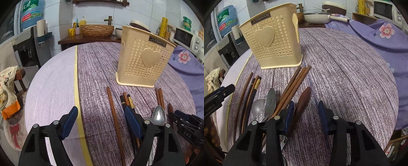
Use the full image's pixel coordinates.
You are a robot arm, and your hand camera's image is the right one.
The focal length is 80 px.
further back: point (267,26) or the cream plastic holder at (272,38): the cream plastic holder at (272,38)
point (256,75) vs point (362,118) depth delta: 10.6 centimetres
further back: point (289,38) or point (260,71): point (260,71)
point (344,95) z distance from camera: 13.1 centimetres
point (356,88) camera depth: 13.7 centimetres
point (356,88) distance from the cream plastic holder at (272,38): 20.4 centimetres
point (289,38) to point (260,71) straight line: 13.7 centimetres
